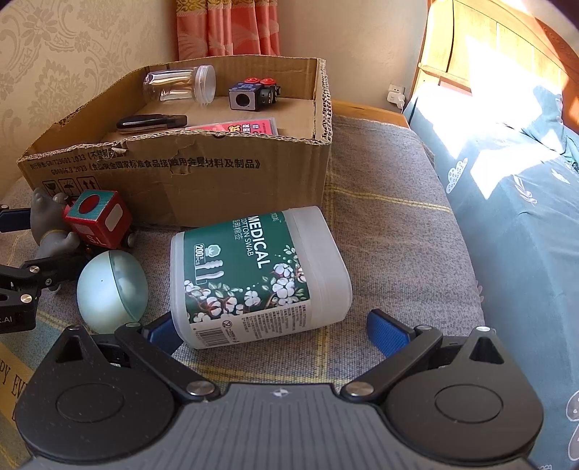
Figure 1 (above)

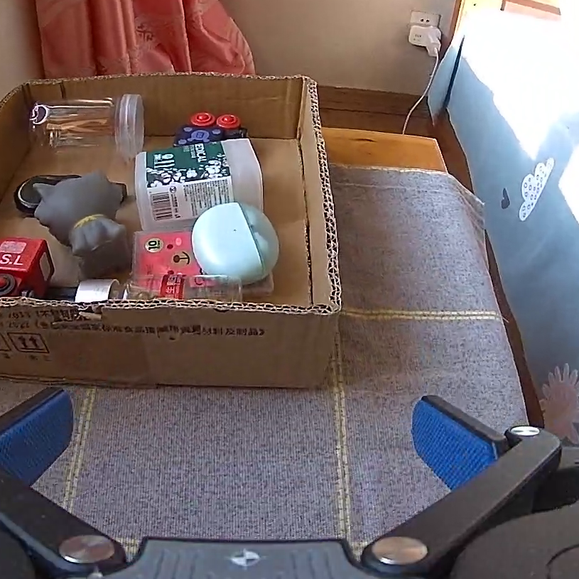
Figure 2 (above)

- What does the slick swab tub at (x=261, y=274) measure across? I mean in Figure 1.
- roughly 8 cm
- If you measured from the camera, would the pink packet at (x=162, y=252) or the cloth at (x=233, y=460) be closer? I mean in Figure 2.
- the cloth
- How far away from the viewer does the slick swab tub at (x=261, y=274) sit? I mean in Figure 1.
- roughly 12 cm
